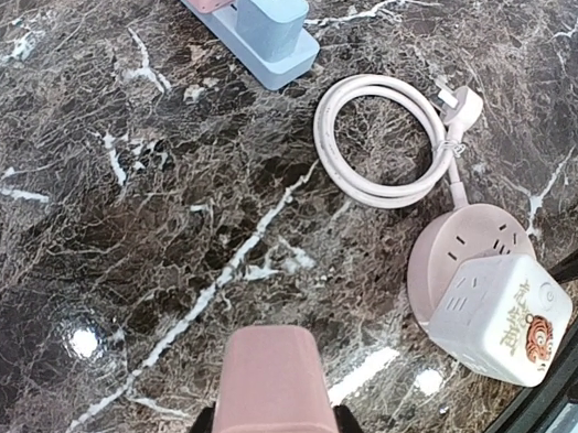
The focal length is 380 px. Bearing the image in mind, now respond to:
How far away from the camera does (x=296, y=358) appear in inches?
3.58

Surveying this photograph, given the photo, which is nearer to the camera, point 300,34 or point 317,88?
point 300,34

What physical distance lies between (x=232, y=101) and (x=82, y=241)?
0.451 feet

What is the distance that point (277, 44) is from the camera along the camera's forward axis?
215mm

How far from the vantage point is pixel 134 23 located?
254 mm

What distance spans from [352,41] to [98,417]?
33.0cm

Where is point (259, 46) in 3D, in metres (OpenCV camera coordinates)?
(-0.018, -0.108, 0.225)

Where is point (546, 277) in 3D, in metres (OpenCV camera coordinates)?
(0.137, 0.031, 0.167)

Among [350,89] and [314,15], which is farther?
[314,15]

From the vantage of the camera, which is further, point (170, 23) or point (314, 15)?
point (314, 15)

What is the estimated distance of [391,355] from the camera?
0.769 ft

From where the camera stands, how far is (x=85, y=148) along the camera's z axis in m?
0.23

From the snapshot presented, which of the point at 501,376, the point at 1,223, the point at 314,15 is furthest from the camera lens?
the point at 314,15

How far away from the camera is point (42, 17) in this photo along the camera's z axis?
24.2cm

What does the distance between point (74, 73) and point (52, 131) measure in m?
0.05

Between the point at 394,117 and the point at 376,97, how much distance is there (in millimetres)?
20

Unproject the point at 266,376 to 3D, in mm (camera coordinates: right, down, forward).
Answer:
(-5, 37, 83)

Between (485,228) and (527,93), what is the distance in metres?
0.18

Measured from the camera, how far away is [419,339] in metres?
0.24

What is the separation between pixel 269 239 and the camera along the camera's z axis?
237mm

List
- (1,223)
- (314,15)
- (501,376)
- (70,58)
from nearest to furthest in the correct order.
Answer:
(501,376) < (1,223) < (70,58) < (314,15)

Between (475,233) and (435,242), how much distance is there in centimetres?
3.4

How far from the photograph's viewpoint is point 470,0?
325mm
